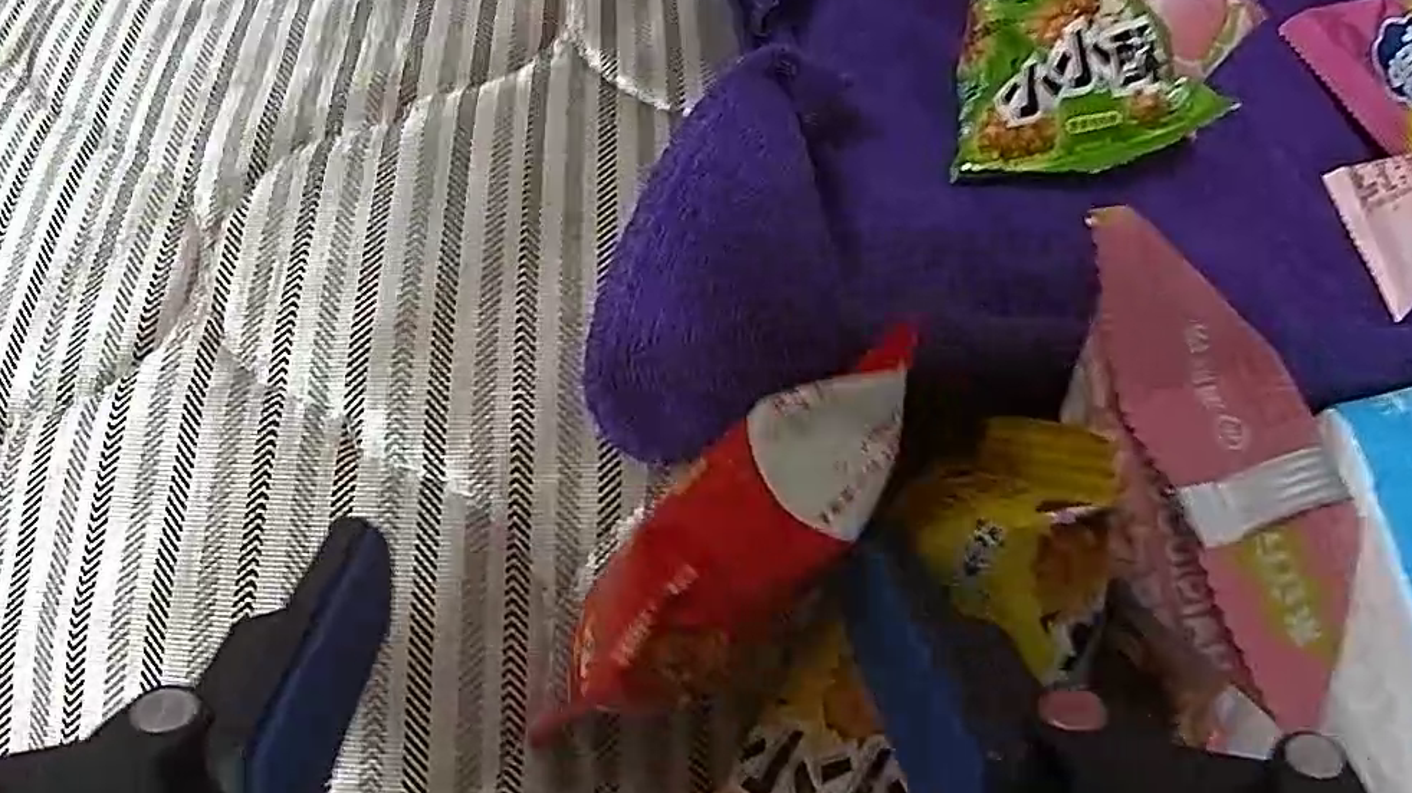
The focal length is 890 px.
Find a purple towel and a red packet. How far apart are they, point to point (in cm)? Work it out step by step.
Purple towel: pixel (803, 216), depth ~ 14.0 cm
Red packet: pixel (778, 494), depth ~ 10.5 cm
Gap across the image ~ 3.9 cm
Depth gap = 14.0 - 10.5 = 3.5 cm
Distance = sqrt(gap across the image**2 + depth gap**2) = sqrt(3.9**2 + 3.5**2) = 5.2 cm
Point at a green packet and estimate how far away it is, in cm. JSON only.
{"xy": [1066, 66], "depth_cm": 17.1}
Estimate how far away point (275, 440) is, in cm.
15.3
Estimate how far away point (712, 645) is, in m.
0.11
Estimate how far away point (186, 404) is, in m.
0.15
